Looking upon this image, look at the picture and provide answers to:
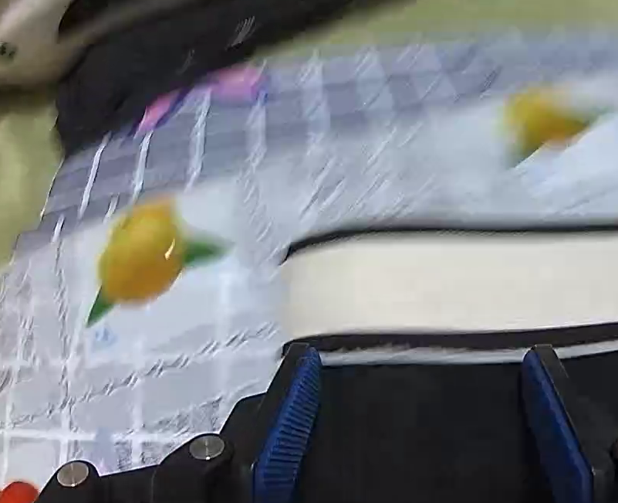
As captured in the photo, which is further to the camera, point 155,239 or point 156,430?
point 155,239

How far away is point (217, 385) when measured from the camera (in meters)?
0.197

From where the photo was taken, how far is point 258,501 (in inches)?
2.90

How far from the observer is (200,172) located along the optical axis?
11.63 inches

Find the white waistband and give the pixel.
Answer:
[545,274]

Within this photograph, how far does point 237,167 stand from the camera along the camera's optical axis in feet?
0.942

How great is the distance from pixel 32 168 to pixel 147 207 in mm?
175

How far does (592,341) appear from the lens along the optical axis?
106mm

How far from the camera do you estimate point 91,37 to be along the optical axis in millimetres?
390

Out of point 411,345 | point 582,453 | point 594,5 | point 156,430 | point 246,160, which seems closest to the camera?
point 582,453

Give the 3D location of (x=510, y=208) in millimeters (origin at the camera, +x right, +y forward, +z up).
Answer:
(100, 223, 22)

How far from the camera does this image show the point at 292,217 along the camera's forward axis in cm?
24.7

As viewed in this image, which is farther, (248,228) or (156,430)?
(248,228)

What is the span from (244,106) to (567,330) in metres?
0.286

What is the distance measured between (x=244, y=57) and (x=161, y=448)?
0.321m

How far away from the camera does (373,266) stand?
0.122 m

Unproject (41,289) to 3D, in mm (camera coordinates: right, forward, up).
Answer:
(-162, 252, -23)

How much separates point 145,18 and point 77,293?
0.265 metres
